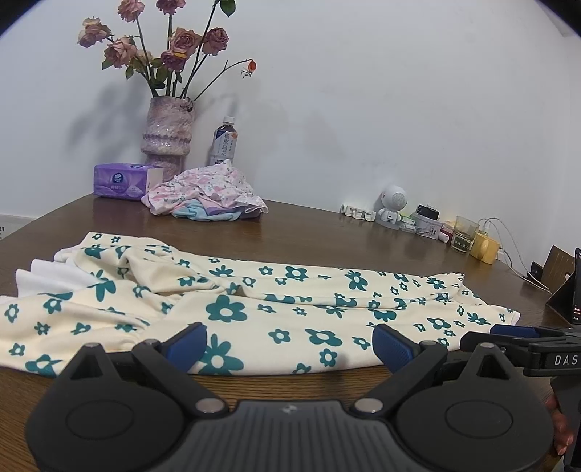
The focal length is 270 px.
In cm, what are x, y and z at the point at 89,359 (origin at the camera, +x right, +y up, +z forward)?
(-7.0, -3.4, 7.0)

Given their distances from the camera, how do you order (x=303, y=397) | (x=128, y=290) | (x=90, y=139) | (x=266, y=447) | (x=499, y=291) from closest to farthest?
(x=266, y=447) < (x=303, y=397) < (x=128, y=290) < (x=499, y=291) < (x=90, y=139)

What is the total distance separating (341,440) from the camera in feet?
0.158

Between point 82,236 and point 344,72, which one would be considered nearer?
point 82,236

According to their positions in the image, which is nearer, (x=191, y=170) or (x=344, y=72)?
(x=191, y=170)

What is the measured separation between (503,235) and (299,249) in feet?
3.708

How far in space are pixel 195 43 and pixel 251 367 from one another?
0.636 meters

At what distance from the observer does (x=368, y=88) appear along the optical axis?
684mm

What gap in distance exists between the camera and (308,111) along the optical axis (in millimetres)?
695

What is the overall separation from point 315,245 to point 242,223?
0.455 feet

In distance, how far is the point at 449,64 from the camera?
2.162ft

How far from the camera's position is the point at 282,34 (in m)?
0.578

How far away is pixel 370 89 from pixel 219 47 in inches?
18.59

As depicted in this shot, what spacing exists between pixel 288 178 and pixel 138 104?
1.682 ft

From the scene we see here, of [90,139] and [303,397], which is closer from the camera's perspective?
[303,397]

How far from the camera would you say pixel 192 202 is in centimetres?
44.9

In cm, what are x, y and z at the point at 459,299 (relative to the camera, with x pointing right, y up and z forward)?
(26.2, -5.8, 35.6)

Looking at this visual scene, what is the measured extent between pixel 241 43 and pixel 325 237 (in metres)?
0.617

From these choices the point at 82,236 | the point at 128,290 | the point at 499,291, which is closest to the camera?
the point at 128,290

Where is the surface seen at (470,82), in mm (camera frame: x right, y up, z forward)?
(693, 691, 693)

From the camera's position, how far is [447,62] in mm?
656

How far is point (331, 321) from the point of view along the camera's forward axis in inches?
8.80

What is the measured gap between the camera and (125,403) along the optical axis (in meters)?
0.053
